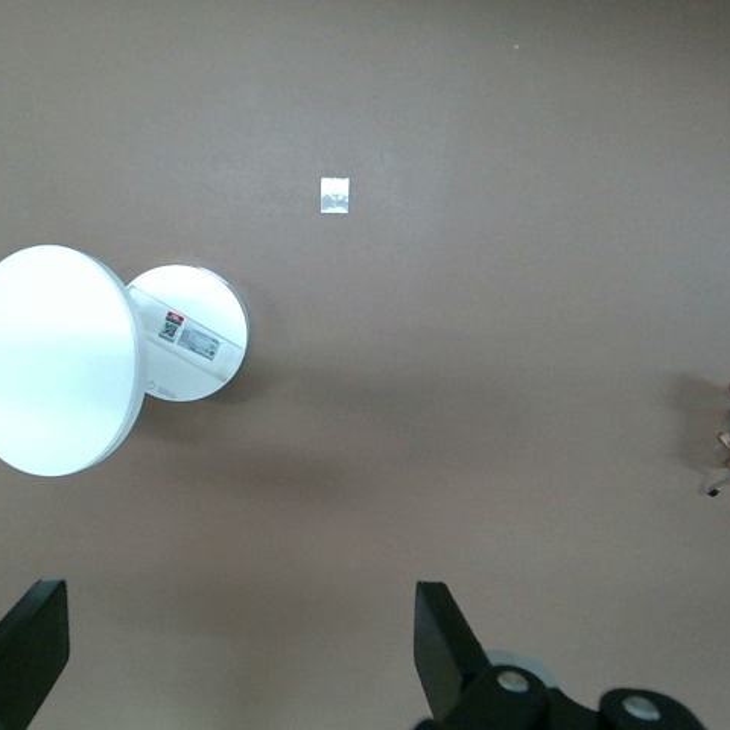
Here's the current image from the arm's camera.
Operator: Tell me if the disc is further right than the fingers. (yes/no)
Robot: No.
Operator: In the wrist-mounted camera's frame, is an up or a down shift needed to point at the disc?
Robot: Move the hand up.
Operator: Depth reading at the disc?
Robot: I'd estimate 28.3 cm.
